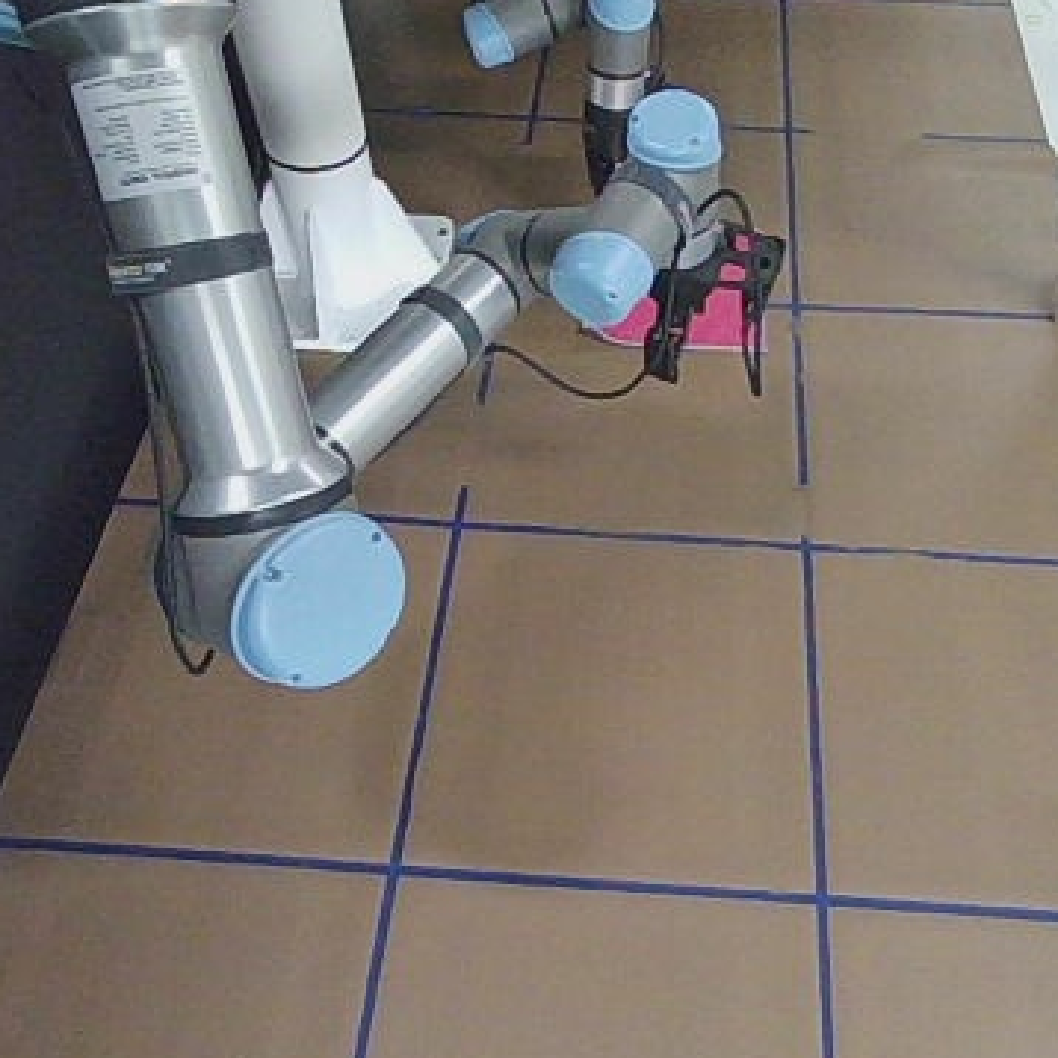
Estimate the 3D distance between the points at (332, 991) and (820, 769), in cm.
50.1
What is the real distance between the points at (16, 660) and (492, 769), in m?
0.594
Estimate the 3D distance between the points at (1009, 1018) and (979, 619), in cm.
41.4
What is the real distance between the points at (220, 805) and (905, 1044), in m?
0.667
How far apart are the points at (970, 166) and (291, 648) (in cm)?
138.8
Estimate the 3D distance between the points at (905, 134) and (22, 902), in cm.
156.5
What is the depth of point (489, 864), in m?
1.028
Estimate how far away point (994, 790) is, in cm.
107.0
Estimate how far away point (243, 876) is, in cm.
102.0
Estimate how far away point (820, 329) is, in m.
1.448
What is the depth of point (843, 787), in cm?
107.0
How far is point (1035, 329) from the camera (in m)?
1.445
